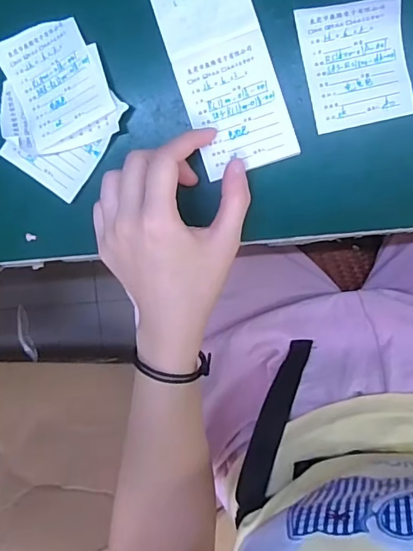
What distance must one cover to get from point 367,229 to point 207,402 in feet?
0.829

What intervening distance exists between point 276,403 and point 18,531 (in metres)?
0.362

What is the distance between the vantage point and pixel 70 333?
3.906 feet

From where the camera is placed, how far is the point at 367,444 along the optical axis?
393mm

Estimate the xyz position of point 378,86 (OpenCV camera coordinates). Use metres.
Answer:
(0.114, -0.125, 0.301)

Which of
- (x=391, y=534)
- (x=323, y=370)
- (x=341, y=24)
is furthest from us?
(x=323, y=370)

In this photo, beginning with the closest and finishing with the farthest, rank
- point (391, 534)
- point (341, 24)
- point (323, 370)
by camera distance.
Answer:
1. point (391, 534)
2. point (341, 24)
3. point (323, 370)

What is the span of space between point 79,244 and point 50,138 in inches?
3.10

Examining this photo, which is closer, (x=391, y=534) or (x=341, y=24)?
(x=391, y=534)

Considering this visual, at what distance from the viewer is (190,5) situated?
0.304 m

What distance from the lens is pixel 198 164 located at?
328 mm

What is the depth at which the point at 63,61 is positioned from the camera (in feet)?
1.075

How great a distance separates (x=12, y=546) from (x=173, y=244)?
0.481 metres

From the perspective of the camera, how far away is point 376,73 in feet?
0.983

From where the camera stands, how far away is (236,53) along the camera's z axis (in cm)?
30.4

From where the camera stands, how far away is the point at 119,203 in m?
0.313

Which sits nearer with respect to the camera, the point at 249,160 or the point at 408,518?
the point at 408,518

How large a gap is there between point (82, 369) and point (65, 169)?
0.381 meters

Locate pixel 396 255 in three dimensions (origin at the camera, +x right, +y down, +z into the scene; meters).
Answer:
(0.204, -0.024, 0.516)

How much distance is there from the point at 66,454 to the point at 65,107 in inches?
18.16

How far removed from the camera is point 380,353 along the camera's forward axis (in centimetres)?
44.4

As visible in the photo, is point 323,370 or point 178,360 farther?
point 323,370

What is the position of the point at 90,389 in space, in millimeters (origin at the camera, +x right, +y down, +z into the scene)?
(-148, 141, 666)
